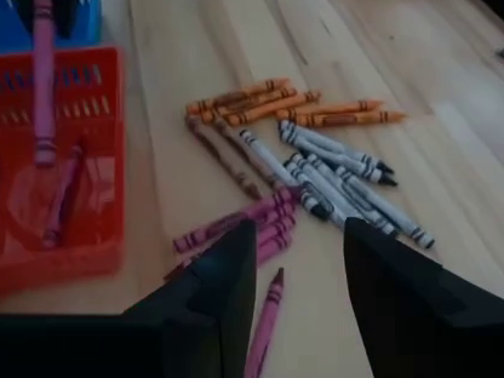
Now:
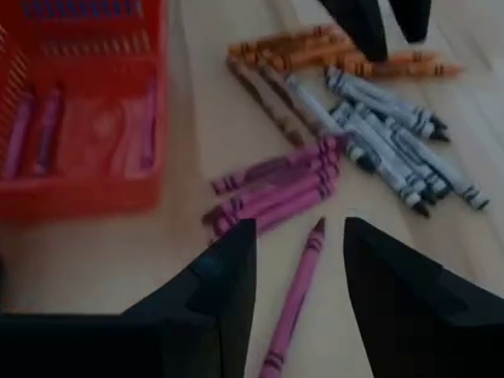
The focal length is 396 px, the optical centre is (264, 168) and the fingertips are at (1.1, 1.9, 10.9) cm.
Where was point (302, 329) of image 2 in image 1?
[268, 375]
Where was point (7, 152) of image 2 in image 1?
out of view
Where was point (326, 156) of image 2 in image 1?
[282, 208]
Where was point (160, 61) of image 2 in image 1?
[119, 123]
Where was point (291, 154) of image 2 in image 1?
[249, 208]
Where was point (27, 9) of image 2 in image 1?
out of view
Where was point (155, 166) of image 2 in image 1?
[119, 231]
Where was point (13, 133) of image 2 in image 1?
out of view
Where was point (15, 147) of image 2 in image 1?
out of view
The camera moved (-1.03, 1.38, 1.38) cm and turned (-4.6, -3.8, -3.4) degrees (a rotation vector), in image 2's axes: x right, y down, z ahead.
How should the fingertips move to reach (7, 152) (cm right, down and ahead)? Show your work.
Same point in image 1: out of view, so can't triangulate
Depth ~ 22.8 cm
Right of the camera ~ -15.0 cm
Down from the camera ~ -0.9 cm
Offset = (right, down, depth) - fingertips = (-15.0, -0.9, 22.8) - (1.1, 1.9, 10.9) = (-16.1, -2.8, 11.9) cm
Between the fingers? no
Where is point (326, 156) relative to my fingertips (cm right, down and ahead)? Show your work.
Same point in image 1: (282, 208)
Lens distortion: small
With the camera's turn undone = (282, 208) rotated by (4.6, 3.8, 3.4) degrees = (307, 178)
Disparity in y = 178 - 156 = 22 px
Pixels from centre = 178 - 168 = 10 px
Depth = (focal length * move down - pixels from centre * move ahead) / disparity = (396 * 1.38 - 10 * 1.38) / 22 = (546.48 - 13.8) / 22 = 532.68 / 22 = 24.2 cm
Right of the camera = (x - centre x) * depth / focal length = (326 - 264) * 24.2 / 396 = 3.8 cm
Down from the camera = (y - centre y) * depth / focal length = (156 - 168) * 24.2 / 396 = -0.7 cm
Offset = (right, down, depth) - fingertips = (3.8, -0.7, 24.2) - (1.1, 1.9, 10.9) = (2.7, -2.6, 13.3) cm
Between the fingers? no
